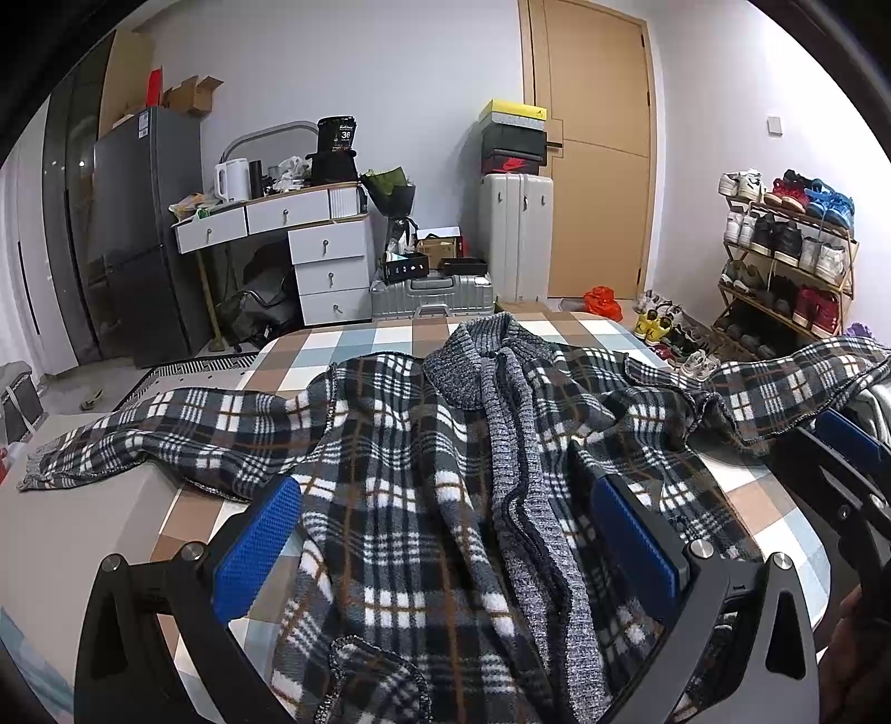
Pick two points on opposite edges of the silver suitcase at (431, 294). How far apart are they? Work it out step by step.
Actual size ≈ 44.2 cm
Edges: (371, 297), (493, 291)
Apparent size = √((493 - 371)² + (297 - 291)²) = 122 px
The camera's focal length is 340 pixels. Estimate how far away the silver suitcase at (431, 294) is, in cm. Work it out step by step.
Depth = focal length × actual size / apparent size = 340 × 44.2 / 122 = 123.2 cm
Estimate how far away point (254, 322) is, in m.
1.47
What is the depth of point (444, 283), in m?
1.19
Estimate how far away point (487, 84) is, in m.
1.29
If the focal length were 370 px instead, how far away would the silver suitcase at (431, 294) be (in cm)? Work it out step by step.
Depth = focal length × actual size / apparent size = 370 × 44.2 / 122 = 134.0 cm
